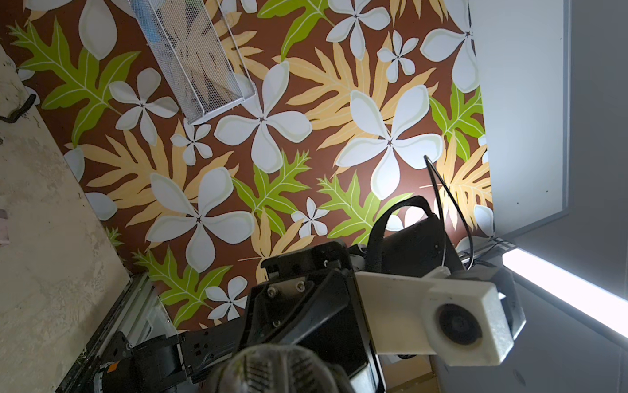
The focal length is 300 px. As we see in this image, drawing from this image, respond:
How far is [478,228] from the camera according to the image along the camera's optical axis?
2.932 feet

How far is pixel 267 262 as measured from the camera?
0.712ft

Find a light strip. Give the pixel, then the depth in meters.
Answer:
[598,316], 0.616 meters

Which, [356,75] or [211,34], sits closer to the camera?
[211,34]

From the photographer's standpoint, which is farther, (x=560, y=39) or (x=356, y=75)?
(x=560, y=39)

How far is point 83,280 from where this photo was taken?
1.589 feet

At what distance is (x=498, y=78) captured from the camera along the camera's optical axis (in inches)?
32.10

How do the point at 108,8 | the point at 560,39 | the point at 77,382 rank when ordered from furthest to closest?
1. the point at 560,39
2. the point at 108,8
3. the point at 77,382

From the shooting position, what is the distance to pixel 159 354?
42.7cm

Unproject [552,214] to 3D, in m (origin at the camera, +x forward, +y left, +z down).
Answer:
(0.994, -0.701, 0.057)

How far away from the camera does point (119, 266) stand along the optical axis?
23.99 inches

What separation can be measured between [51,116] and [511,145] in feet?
3.69

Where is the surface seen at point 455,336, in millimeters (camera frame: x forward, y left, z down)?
(160, -71, 68)

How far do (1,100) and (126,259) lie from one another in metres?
0.39

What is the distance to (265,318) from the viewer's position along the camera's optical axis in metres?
0.18

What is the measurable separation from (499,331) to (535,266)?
748 millimetres

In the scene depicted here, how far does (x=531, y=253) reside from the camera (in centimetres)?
80.0

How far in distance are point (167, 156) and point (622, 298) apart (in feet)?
3.11
